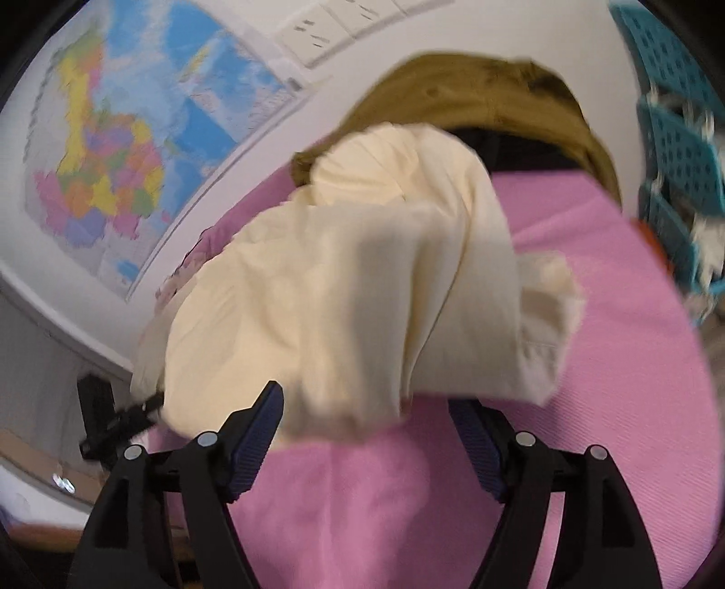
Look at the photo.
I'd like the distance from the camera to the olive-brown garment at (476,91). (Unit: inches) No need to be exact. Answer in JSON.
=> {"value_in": 8}
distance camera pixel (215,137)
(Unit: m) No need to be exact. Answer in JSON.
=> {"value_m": 0.39}
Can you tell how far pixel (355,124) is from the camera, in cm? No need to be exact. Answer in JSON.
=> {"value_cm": 30}
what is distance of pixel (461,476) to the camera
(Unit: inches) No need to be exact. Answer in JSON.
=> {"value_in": 5}
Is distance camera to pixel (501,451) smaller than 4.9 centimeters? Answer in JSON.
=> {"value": false}
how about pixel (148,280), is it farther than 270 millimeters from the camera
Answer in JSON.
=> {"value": true}
